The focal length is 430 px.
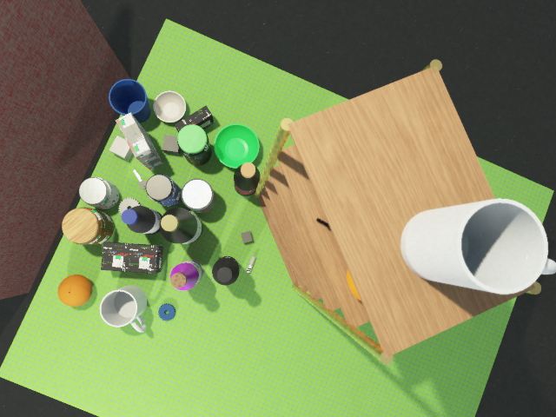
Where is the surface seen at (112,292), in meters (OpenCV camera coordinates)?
(-0.369, 0.187, 0.948)

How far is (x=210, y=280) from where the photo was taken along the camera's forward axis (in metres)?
1.074

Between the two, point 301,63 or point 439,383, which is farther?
point 301,63

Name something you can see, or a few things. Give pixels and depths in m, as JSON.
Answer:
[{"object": "box", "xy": [132, 257], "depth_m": 0.988}, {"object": "can", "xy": [198, 195], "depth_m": 0.978}, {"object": "jar", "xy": [195, 144], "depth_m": 0.945}, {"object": "mug", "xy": [124, 307], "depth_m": 1.045}]

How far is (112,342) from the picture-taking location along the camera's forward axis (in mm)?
1039

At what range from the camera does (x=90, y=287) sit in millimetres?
1007

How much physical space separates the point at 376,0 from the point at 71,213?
170.6 cm

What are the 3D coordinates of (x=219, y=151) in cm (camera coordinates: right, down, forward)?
(-14.9, -14.4, 108.1)

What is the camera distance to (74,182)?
173.8 cm

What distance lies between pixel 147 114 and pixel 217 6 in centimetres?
110.2

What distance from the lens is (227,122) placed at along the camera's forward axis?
111.0 cm

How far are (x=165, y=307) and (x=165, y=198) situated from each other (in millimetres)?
287

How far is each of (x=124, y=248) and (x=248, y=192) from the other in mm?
314

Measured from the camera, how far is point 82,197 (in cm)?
96.5

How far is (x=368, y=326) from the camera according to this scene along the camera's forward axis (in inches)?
43.44

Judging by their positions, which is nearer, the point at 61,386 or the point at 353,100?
the point at 353,100

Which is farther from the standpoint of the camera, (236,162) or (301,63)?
(301,63)

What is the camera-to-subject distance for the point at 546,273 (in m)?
0.362
